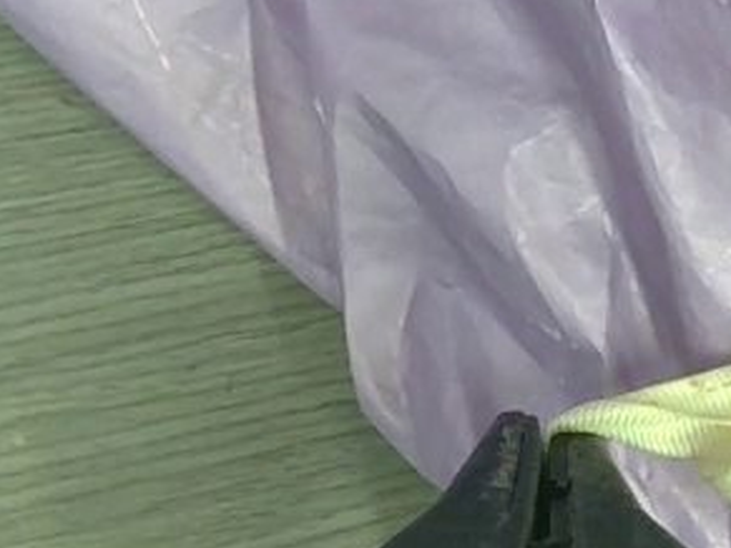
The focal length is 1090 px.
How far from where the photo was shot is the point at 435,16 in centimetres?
17.5

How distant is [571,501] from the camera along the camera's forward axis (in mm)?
106

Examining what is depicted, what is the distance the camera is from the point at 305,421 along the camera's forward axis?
0.669ft

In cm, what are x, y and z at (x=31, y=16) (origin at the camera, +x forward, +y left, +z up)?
(19.8, 5.5, 4.3)

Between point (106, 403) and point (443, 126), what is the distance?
8.1 centimetres

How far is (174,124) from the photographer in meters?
0.201

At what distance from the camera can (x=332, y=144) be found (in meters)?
0.187

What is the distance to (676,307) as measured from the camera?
14.8 centimetres

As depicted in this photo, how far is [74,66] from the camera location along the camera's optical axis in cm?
19.7

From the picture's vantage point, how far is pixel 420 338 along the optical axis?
0.183 meters

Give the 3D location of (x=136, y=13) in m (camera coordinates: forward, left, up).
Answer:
(0.201, 0.038, 0.045)

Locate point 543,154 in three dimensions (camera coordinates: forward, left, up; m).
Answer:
(0.163, -0.027, 0.018)

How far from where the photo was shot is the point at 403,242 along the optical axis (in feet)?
0.599

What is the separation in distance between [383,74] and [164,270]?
0.055 meters

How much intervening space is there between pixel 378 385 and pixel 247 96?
0.058 meters
